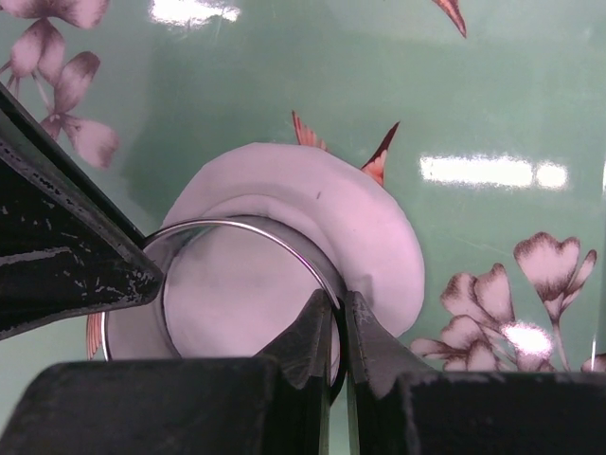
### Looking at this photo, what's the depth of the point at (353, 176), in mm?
It's 152 mm away.

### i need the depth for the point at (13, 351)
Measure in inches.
Somewhere near 7.7 in.

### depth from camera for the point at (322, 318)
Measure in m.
0.114 m.

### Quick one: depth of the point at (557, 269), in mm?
The point at (557, 269) sits about 144 mm away.

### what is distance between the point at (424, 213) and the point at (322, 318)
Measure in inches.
2.5 in or so.

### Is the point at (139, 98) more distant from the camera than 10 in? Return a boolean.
false

